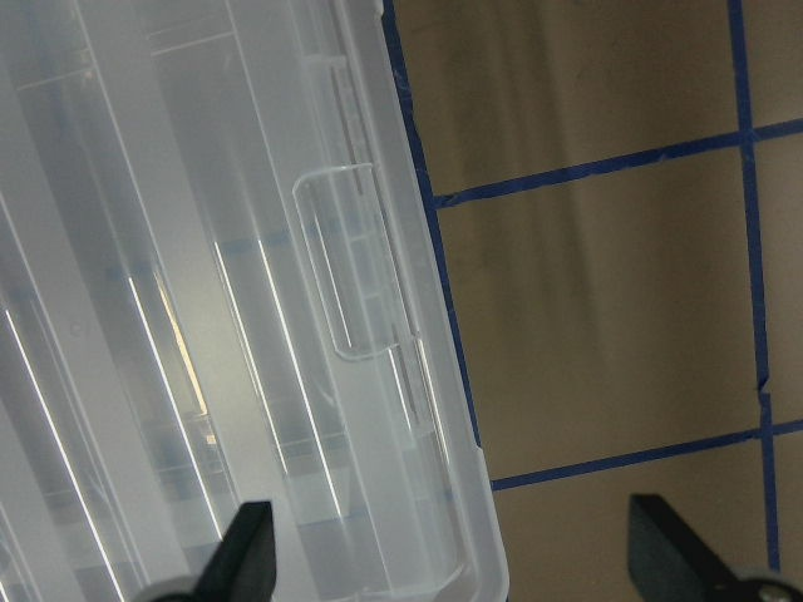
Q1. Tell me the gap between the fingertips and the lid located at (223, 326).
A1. 22.9 cm

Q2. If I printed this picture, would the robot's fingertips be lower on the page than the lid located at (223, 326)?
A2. yes

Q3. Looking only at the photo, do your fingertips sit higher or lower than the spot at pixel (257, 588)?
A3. higher

